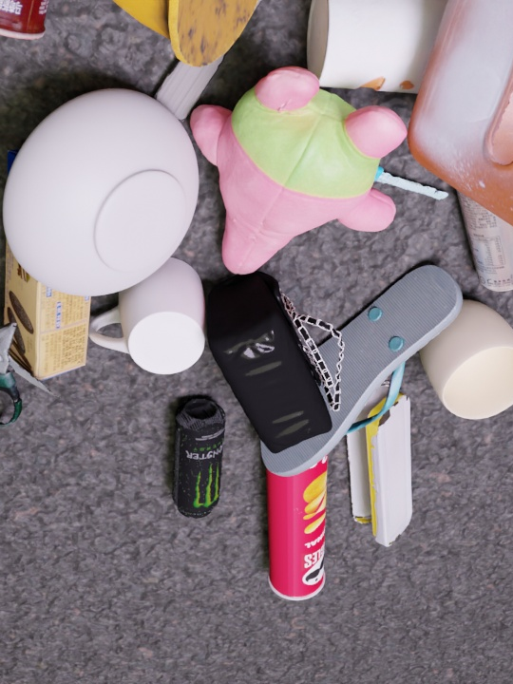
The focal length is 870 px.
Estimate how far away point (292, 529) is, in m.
0.96
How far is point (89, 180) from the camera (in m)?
0.67
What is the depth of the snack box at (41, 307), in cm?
76.2
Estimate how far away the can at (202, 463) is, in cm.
93.1
